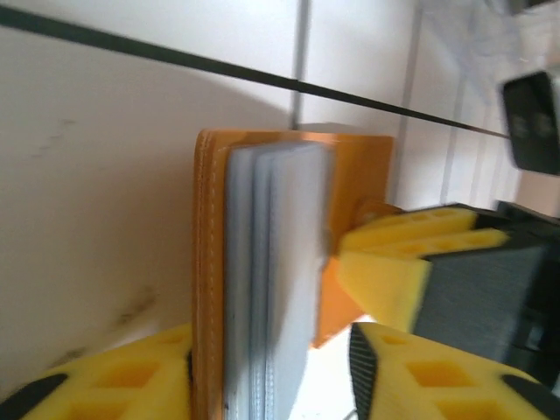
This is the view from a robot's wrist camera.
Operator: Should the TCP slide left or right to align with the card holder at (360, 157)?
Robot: For alignment with the card holder at (360, 157), the direction of travel is right.
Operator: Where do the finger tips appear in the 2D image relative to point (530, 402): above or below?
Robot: In the 2D image, the finger tips are above point (530, 402).
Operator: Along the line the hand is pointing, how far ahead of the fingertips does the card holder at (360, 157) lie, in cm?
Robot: The forward distance from the fingertips along the tool axis to the card holder at (360, 157) is 9.2 cm.
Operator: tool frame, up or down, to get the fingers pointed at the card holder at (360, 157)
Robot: In the gripper's own frame, pointing straight at the card holder at (360, 157) requires the gripper to move up.
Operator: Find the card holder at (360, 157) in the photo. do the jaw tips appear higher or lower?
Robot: The jaw tips are lower in the photo.
